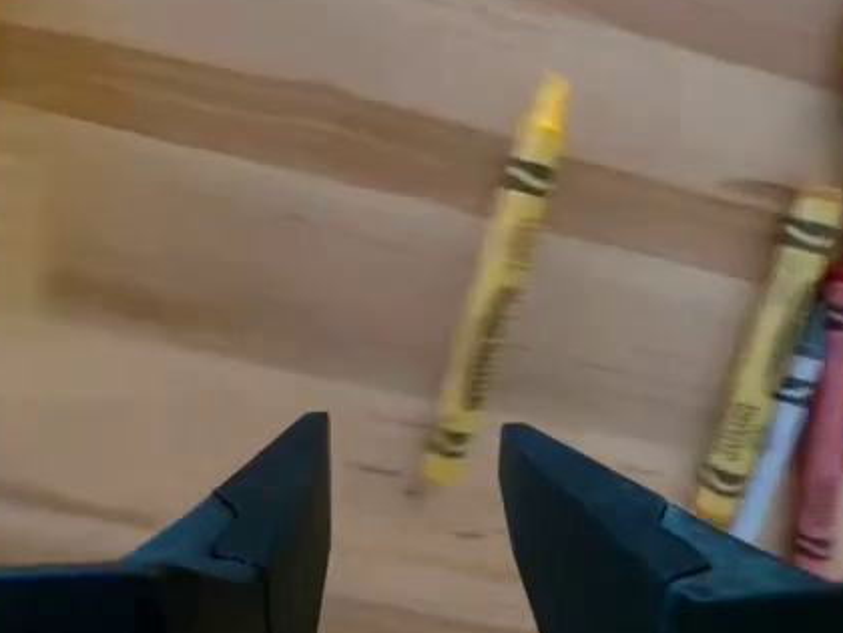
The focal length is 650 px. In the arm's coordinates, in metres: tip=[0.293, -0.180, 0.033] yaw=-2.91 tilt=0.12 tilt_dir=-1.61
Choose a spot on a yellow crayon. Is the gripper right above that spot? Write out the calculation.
Yellow crayon: pixel (500, 282)
Going straight down, the gripper lands at: (410, 368)
Error right in the picture ~ 0.020 m
Error up in the picture ~ 0.020 m
Picture right, in the arm's axes = (cos(yaw), sin(yaw)) = (cos(-2.91), sin(-2.91)) = (-0.973, -0.230)
Picture up, in the arm's axes = (-sin(yaw), cos(yaw)) = (0.230, -0.973)
Move = error right * picture right + error up * picture up = 0.020 * (-0.973, -0.230) + 0.020 * (0.230, -0.973) = (-0.015, -0.024) m
New position = tip + move = (0.293, -0.180) + (-0.015, -0.024) = (0.278, -0.204) m
Length of the move = sqrt((-0.015)**2 + (-0.024)**2) = 0.028 m
Lined up (within 0.02 m)? 0.028 >= 0.02, so no
